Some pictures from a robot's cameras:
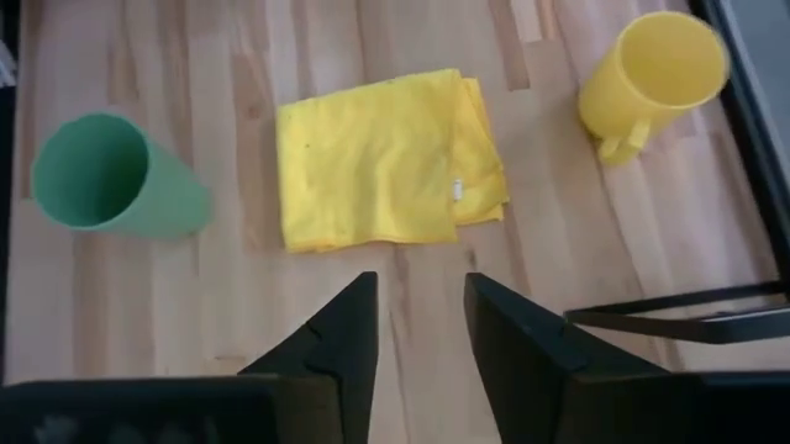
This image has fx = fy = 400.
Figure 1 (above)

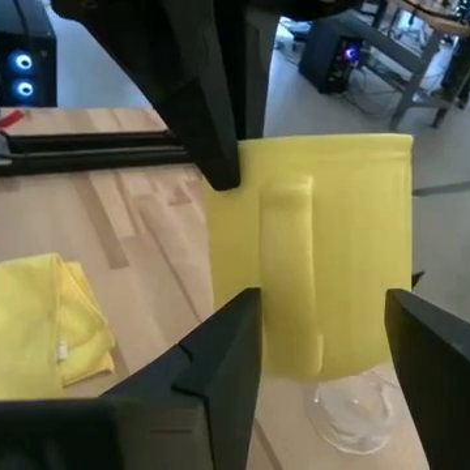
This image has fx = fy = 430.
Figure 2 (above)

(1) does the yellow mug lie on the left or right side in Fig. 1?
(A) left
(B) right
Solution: B
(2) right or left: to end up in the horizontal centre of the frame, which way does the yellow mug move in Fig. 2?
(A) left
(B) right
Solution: A
